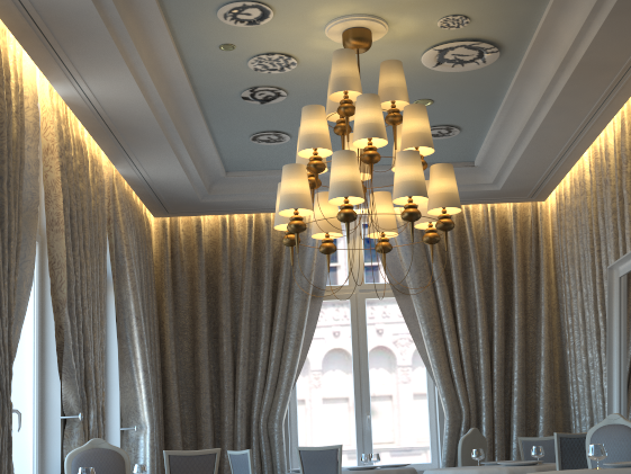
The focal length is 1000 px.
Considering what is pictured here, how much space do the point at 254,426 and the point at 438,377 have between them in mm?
2306

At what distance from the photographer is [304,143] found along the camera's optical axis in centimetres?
740

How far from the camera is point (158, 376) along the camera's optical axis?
39.3ft

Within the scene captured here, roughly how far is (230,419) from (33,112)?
5250mm

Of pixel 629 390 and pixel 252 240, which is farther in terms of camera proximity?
pixel 252 240

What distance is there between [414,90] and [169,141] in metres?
2.41

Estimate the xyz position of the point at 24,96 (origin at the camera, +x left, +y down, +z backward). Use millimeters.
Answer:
(2307, -1108, -8073)

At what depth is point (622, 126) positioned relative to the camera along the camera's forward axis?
374 inches

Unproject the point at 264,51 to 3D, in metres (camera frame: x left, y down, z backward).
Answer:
(0.41, -1.52, -8.35)

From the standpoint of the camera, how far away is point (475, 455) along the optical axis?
9528 millimetres

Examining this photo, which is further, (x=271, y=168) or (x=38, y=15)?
(x=271, y=168)

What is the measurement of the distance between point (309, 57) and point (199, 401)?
5.19 meters

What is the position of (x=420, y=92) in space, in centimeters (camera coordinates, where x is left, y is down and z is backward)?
(-98, -134, -942)

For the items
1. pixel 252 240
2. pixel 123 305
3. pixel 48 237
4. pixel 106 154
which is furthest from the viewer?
pixel 252 240

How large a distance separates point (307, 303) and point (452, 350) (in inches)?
74.1

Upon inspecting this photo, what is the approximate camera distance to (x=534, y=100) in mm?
9329

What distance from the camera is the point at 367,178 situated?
27.1 feet

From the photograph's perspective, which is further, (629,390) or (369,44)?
(629,390)

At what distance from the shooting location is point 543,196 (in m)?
12.4

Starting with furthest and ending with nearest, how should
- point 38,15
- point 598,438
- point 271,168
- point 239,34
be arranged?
point 271,168 → point 239,34 → point 598,438 → point 38,15

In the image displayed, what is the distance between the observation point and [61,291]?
8.52 metres

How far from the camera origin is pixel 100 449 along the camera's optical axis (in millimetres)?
7885

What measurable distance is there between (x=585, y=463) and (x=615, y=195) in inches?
119
